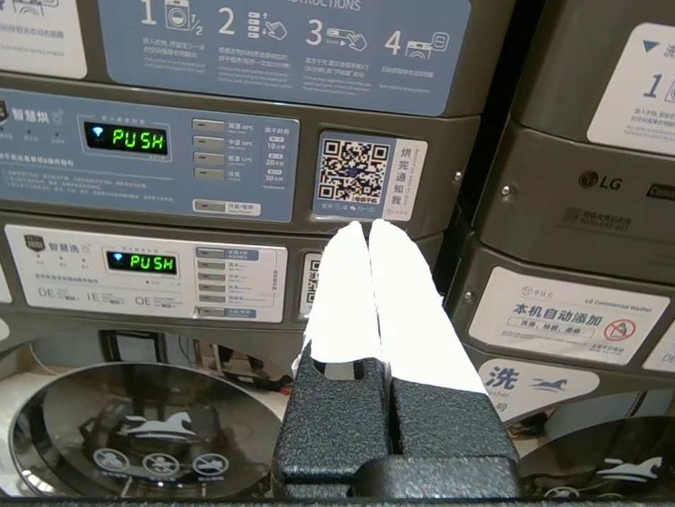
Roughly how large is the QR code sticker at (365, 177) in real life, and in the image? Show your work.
Physical size: about 9.9 cm
Opposite edges: (316, 173), (417, 183)
Size in the image = sqrt((417 - 316)^2 + (183 - 173)^2) = 101 px
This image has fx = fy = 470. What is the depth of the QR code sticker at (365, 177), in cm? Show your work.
Distance = focal length * physical size / size in the image = 470 * 9.9 / 101 = 46.1 cm
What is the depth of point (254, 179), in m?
0.429
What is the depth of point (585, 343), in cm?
53.8
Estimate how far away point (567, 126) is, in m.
0.406
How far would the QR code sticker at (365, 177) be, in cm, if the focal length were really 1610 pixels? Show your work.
Distance = focal length * physical size / size in the image = 1610 * 9.9 / 101 = 157.8 cm
